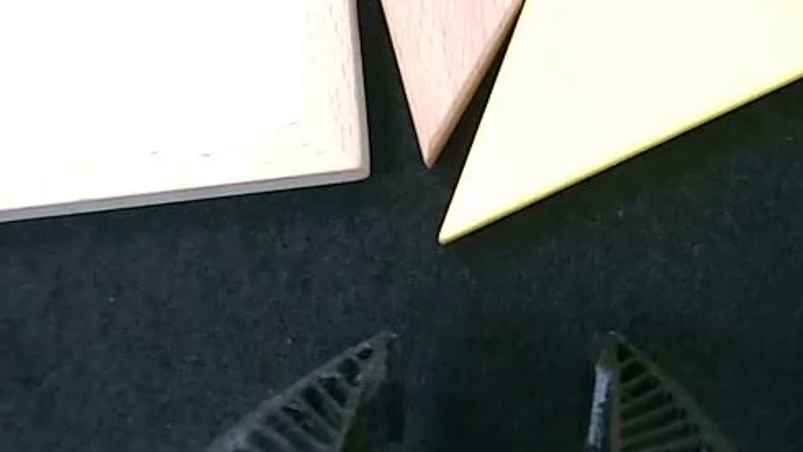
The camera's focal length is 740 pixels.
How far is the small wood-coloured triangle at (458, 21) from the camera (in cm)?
13.4
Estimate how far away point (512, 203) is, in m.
0.13
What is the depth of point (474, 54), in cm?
13.6
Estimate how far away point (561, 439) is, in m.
0.13
